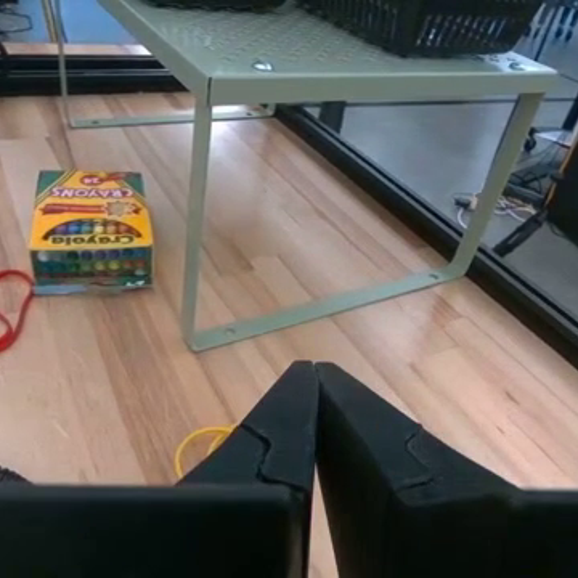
**Grasp planning: width of the box located at [92, 240]?**
7.2 centimetres

**depth of the box located at [92, 240]**
32.2 centimetres

